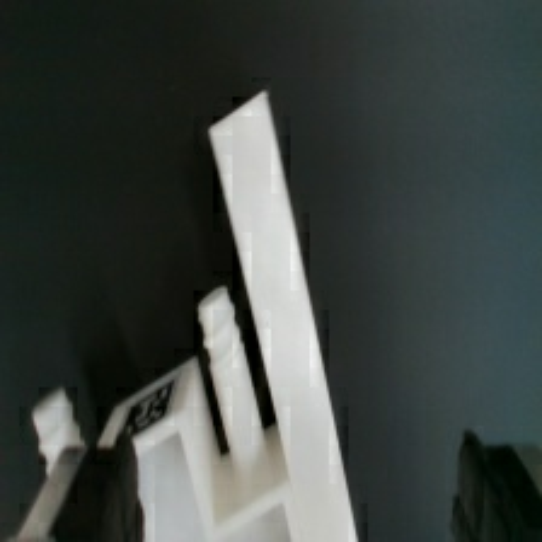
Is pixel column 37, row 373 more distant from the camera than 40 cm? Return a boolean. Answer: False
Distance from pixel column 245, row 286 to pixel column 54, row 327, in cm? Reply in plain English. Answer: About 8 cm.
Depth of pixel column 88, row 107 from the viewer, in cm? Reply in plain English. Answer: I'd estimate 15 cm.
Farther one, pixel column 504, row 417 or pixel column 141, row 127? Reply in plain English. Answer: Pixel column 504, row 417 is further.
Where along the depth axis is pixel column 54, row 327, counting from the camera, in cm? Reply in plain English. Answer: 16 cm.
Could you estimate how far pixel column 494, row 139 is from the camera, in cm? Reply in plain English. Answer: It's 16 cm away.
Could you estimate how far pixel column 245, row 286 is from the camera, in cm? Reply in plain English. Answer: Looks like 17 cm.
